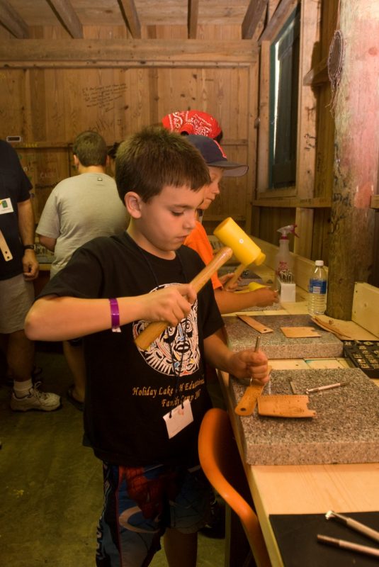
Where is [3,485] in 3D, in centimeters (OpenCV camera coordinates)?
(-102, 111, 234)

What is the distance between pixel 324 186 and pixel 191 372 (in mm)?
1970

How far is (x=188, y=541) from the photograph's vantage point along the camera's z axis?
1.46 m

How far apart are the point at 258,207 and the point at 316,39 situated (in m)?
2.34

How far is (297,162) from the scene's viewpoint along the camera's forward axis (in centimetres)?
295

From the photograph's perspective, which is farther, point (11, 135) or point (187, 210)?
point (11, 135)

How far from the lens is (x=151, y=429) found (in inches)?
48.2

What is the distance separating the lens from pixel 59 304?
1.01 m

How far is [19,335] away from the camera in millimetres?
2906

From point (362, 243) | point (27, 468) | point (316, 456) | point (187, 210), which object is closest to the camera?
point (316, 456)

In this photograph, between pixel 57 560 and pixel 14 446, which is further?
pixel 14 446

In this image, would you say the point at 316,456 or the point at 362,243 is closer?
the point at 316,456

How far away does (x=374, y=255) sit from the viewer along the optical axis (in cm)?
206

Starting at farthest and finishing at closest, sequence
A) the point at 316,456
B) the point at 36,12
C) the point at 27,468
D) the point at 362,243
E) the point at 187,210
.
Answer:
the point at 36,12, the point at 27,468, the point at 362,243, the point at 187,210, the point at 316,456

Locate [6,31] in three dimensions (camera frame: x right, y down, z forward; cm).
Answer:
(-215, -295, 501)

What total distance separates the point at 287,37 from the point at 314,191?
5.78 feet

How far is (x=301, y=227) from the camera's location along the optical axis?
2.89 m

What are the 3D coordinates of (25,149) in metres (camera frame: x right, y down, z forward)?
(-1.96, -1.59, 5.09)

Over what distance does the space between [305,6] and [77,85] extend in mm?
3099

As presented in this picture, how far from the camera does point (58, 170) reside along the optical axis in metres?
5.16

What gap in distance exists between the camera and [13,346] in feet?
9.60

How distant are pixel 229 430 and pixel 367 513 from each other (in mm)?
528

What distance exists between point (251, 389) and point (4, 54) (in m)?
5.26
